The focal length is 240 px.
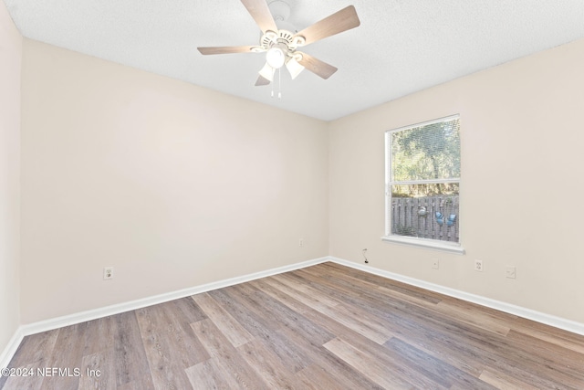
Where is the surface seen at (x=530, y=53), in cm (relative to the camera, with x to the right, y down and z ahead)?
(220, -130, 224)

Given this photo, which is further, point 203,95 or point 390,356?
point 203,95

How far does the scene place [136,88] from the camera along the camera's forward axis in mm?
2516

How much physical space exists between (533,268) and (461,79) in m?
2.05

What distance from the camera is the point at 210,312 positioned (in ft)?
7.89

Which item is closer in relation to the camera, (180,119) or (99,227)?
(99,227)

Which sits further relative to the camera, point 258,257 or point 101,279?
point 258,257

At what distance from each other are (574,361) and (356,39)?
2854 millimetres

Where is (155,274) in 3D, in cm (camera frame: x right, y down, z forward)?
(-147, 85, 262)

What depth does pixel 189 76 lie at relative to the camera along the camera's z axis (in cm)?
269

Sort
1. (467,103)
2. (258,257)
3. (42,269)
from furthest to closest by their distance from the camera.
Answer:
1. (258,257)
2. (467,103)
3. (42,269)

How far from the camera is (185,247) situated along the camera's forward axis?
2812 millimetres

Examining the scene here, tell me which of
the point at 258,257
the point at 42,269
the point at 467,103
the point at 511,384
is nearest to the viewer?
the point at 511,384

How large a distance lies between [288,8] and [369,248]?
311cm

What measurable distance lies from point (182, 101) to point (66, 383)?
2.58 metres

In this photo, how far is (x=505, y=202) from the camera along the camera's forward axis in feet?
7.97

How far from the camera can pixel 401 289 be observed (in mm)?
2982

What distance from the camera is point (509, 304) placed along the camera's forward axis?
239cm

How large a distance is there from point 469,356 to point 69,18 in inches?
151

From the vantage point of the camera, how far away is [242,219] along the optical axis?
327 centimetres

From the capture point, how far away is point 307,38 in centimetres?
161

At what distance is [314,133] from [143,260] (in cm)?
303

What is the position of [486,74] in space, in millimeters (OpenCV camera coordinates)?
(2015, -1246, 2521)
